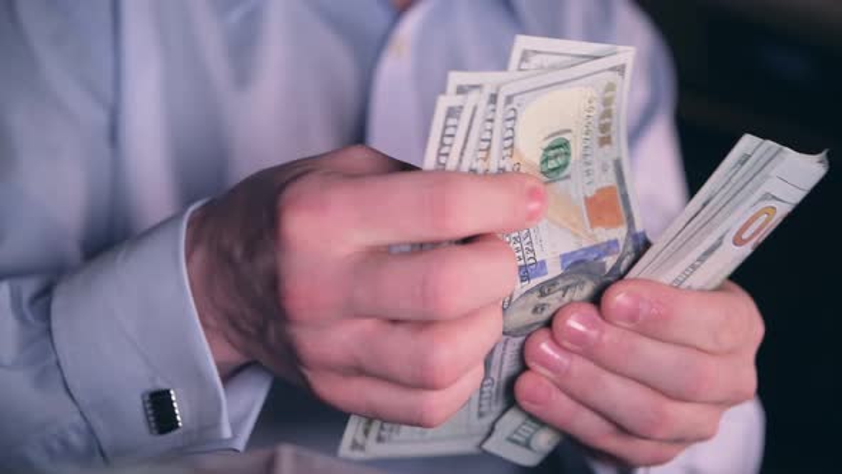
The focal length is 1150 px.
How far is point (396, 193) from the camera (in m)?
0.319
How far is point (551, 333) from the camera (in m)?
0.387
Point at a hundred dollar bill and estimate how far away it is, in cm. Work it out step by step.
Location: (544, 249)
Endpoints: (441, 454), (601, 46)
Size in pixels = √((601 − 441)² + (454 − 46)²) = 438 px
True size ≈ 14.5 cm
Depth = focal length × true size / size in pixels = 1150 × 14.5 / 438 = 38.1 cm
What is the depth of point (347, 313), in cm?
33.2
